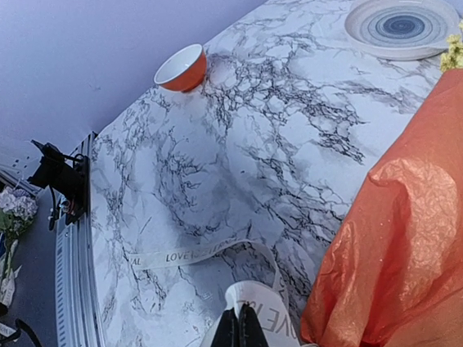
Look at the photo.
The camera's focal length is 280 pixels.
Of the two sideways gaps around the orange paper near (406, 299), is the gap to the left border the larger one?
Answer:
yes
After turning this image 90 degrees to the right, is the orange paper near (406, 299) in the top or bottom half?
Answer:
bottom
